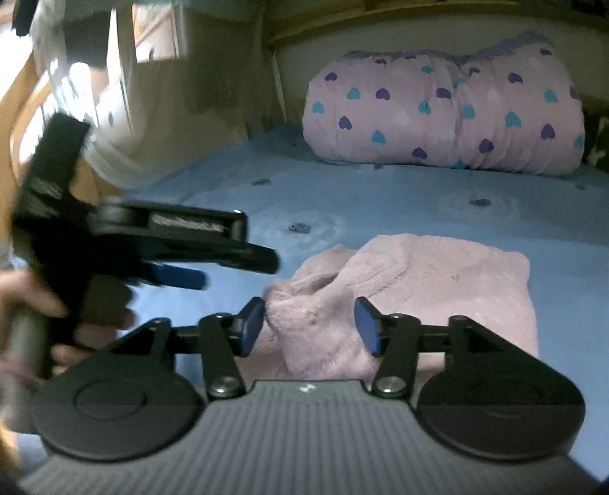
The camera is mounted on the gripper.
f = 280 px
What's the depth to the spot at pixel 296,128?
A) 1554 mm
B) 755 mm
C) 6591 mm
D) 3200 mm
A) 1554 mm
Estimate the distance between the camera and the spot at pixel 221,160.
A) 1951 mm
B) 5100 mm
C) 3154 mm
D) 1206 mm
D) 1206 mm
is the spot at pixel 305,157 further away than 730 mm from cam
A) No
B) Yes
B) Yes
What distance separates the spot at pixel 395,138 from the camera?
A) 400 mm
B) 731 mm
B) 731 mm
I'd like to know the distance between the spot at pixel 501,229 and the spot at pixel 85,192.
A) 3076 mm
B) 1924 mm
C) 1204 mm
C) 1204 mm
